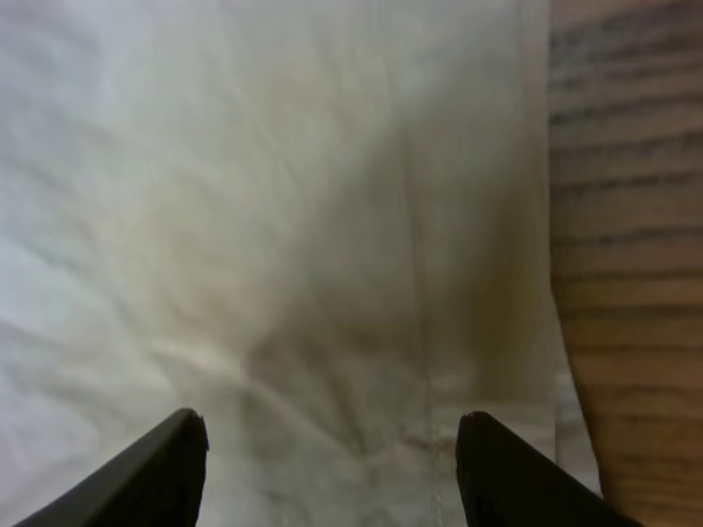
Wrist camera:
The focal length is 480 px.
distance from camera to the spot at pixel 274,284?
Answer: 132 mm.
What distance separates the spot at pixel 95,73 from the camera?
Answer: 133 mm.
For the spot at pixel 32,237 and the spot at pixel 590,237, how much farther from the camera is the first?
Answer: 33 mm.
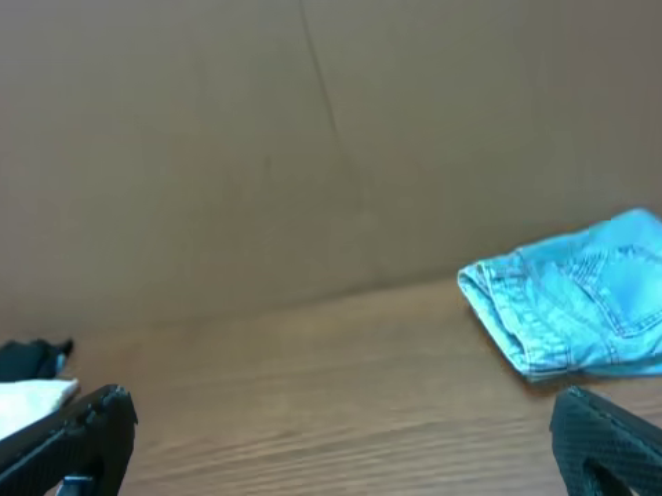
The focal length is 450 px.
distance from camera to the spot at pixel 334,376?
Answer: 558 mm.
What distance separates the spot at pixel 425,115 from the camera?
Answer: 548 mm.
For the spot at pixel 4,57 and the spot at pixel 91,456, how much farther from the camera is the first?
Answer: 488 mm.
